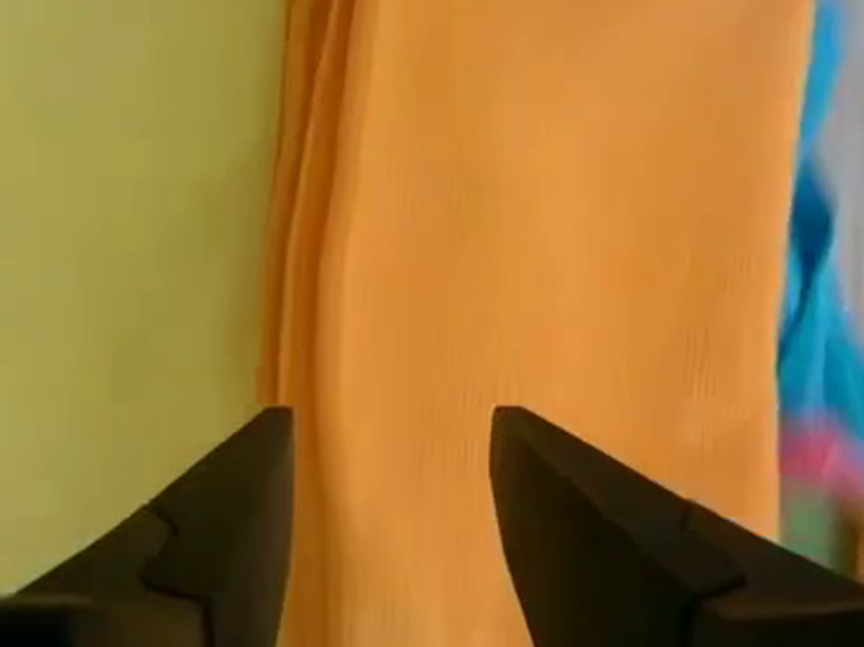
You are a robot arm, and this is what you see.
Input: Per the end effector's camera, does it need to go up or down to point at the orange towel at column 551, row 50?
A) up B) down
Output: A)
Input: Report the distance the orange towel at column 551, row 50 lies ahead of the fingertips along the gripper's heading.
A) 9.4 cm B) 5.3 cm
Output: A)
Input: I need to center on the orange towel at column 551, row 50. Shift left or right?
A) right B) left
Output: A)
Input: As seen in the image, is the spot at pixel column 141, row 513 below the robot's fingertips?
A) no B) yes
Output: B)
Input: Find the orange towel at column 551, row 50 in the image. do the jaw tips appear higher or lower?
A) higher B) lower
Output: B)
